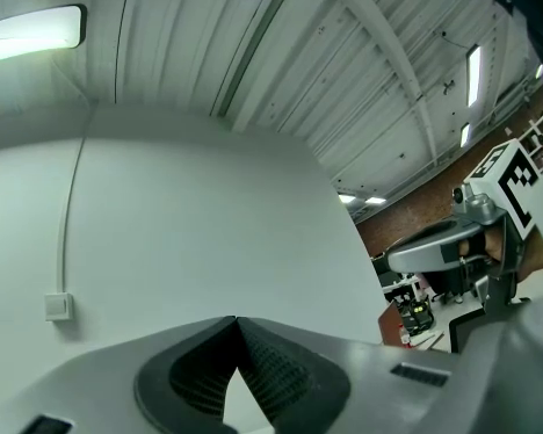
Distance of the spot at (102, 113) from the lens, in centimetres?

71.7 cm.

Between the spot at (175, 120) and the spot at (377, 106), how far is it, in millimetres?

2322 mm.

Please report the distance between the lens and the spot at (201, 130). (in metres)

1.123 m.

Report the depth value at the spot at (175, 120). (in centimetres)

103.8 cm.

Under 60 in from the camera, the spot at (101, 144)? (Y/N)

Y.

